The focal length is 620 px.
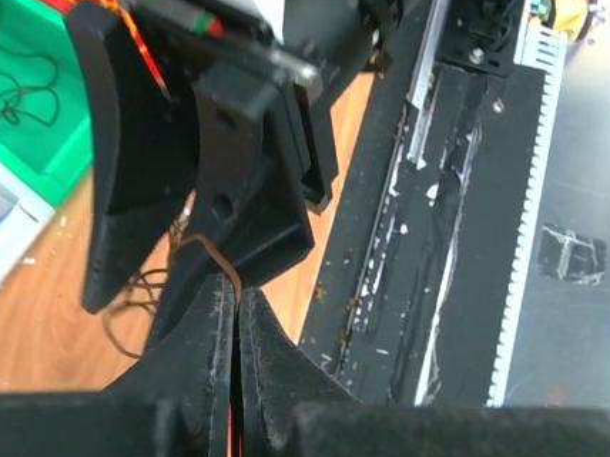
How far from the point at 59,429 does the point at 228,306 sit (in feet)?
0.307

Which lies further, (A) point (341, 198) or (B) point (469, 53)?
(B) point (469, 53)

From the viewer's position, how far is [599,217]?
0.563 m

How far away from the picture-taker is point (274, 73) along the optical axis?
0.165 meters

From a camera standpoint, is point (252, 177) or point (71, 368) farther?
point (71, 368)

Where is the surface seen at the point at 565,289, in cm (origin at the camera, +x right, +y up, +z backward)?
(21.5, -5.1, -53.9)

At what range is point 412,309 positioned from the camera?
51.4cm

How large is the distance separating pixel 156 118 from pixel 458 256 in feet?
1.209

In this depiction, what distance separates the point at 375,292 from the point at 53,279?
0.260 metres

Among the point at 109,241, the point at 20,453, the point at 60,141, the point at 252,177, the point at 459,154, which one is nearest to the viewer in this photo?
the point at 20,453

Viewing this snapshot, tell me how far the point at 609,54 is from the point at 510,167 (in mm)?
166

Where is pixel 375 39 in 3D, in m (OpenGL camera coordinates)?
(0.025, 0.068, -0.225)

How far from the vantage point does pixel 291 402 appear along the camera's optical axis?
0.262 feet

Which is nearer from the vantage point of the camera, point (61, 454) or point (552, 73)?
point (61, 454)

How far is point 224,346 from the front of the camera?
4.06 inches

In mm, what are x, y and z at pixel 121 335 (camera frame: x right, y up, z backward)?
(-143, -83, -469)

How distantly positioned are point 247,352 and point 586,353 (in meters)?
0.494

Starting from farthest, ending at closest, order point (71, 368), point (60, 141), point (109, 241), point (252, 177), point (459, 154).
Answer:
1. point (459, 154)
2. point (60, 141)
3. point (71, 368)
4. point (109, 241)
5. point (252, 177)

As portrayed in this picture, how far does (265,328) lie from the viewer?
0.112 metres

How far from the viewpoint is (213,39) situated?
172 millimetres

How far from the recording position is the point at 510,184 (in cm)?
55.7

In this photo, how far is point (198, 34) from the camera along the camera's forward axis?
172 millimetres

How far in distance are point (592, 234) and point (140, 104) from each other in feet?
1.529
